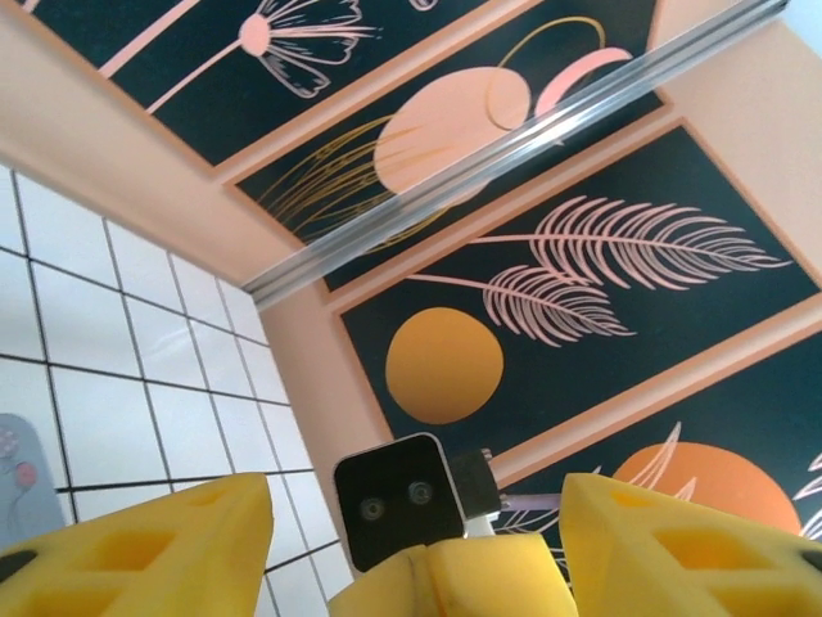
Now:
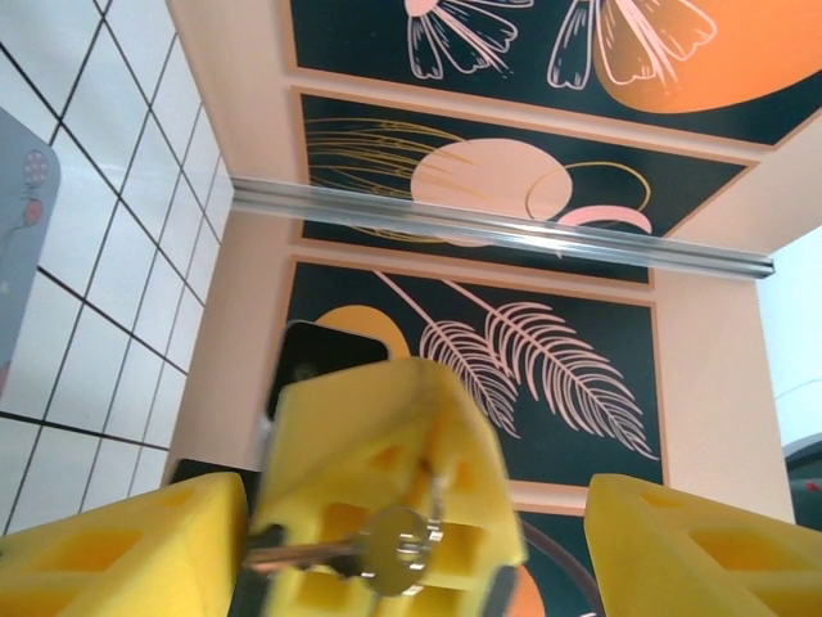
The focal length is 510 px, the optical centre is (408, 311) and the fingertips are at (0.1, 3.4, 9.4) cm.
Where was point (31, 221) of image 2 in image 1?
[28, 483]
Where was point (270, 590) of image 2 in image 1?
out of view
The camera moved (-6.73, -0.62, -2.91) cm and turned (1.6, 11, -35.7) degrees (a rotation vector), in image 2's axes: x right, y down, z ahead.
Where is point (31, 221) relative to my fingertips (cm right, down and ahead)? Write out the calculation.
Same point in image 1: (28, 483)
Lens distortion: small
Corrected for the turn = (28, 483) rotated by (-1.6, -11, 35.7) degrees = (-193, 193)
Parallax in x = -193 - 31 = -224 px
Pixels from centre = -193 - 408 = -601 px
Depth = (focal length × move right - pixels from centre × move ahead) / parallax = (510 × (-6.73) - (-601) × (-2.91)) / (-224) = (-3432.3 - 1748.91) / (-224) = -5181.21 / (-224) = 23.1 cm
Right of the camera ≈ -17.3 cm
Down from the camera ≈ -4.1 cm
Offset = (right, down, depth) - fingertips = (-17.3, -4.1, 23.1) - (0.1, 3.4, 9.4) = (-17.4, -7.5, 13.7) cm
Between the fingers? no
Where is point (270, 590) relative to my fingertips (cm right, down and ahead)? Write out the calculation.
Same point in image 1: out of view, so can't triangulate
Estimated depth ≈ 8.7 cm
Right of the camera = (x - centre x) × depth / focal length = (270 - 408) × 8.7 / 510 = -2.4 cm
Down from the camera = (y - centre y) × depth / focal length = (590 - 311) × 8.7 / 510 = 4.8 cm
Offset = (right, down, depth) - fingertips = (-2.4, 4.8, 8.7) - (0.1, 3.4, 9.4) = (-2.5, 1.4, -0.7) cm
Between the fingers? maybe
